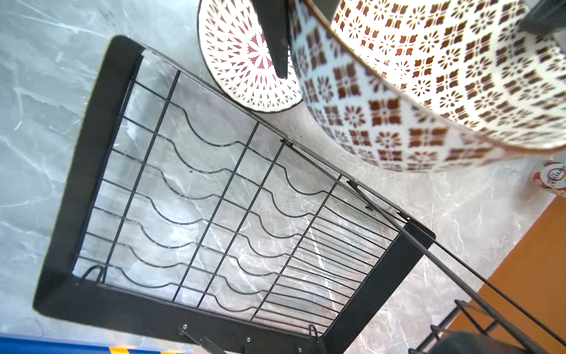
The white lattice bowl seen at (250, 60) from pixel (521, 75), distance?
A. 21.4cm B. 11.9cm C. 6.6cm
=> A.
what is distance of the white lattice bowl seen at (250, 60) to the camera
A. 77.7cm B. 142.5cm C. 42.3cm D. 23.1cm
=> D.
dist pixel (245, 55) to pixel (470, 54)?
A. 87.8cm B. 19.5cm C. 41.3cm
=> B.
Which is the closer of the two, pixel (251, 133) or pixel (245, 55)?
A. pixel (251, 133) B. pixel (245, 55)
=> B.
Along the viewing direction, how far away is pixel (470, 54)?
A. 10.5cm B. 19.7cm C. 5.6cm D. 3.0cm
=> A.
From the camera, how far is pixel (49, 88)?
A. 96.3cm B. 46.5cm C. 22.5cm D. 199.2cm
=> C.
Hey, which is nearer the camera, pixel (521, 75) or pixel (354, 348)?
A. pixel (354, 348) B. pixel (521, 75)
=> B.
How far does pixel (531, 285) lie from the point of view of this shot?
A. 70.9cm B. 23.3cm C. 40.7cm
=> C.
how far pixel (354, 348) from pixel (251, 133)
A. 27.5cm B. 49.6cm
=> B.
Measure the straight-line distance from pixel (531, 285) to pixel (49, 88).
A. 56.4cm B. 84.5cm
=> B.
